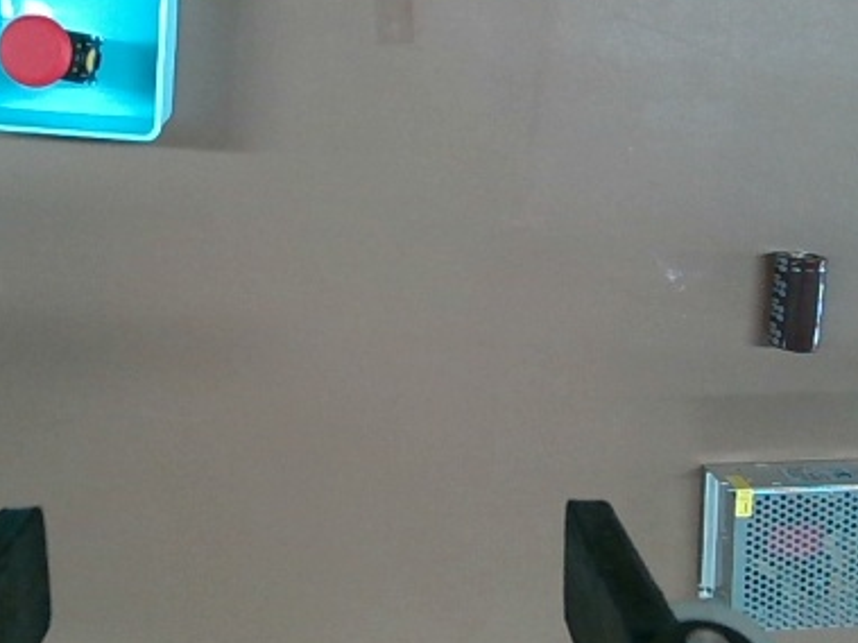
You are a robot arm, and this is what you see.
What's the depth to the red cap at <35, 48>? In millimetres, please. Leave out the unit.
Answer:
468
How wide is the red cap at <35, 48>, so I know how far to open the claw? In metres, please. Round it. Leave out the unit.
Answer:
0.04
